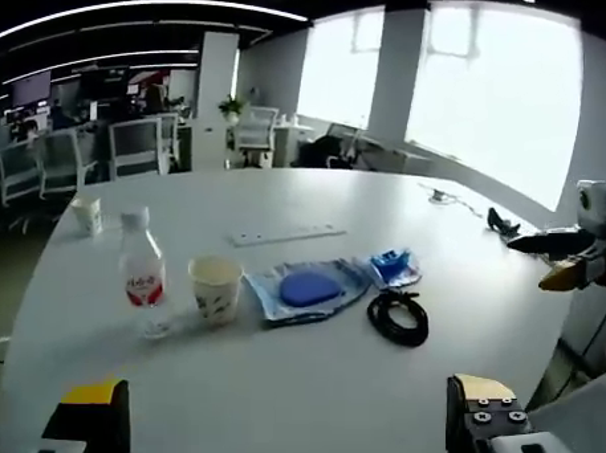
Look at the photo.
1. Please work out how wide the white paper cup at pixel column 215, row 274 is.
~0.056m
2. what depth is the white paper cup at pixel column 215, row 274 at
~0.388m
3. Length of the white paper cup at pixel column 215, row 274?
~0.093m
